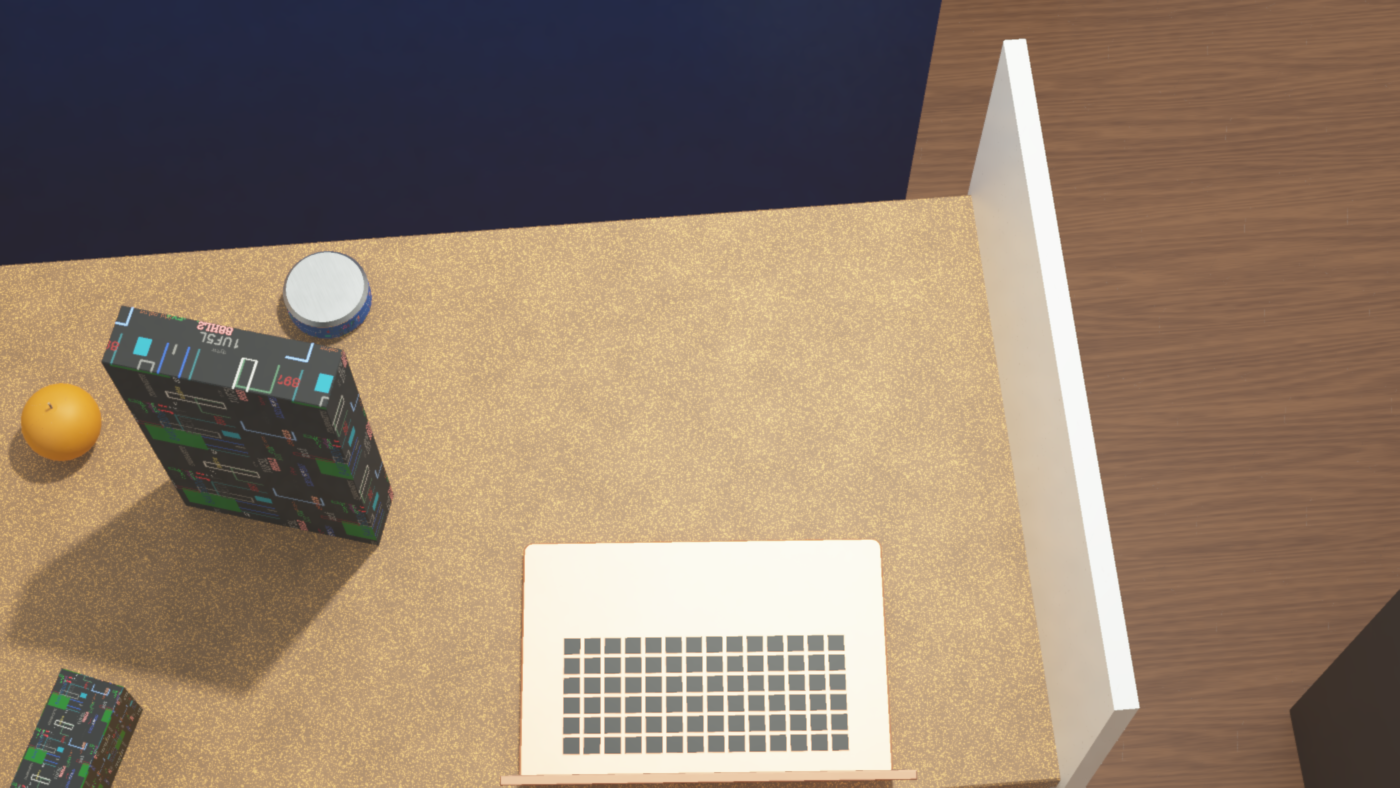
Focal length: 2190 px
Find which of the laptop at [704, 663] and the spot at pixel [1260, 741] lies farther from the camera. the spot at pixel [1260, 741]
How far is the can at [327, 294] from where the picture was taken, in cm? around 217 cm
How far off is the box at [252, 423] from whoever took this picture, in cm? around 187 cm
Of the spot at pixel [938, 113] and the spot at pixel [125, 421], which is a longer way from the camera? the spot at pixel [938, 113]
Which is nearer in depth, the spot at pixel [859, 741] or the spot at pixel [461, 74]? the spot at pixel [859, 741]
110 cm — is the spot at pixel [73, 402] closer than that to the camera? nope
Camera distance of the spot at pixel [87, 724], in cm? around 195 cm
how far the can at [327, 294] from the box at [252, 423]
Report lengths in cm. around 33 cm
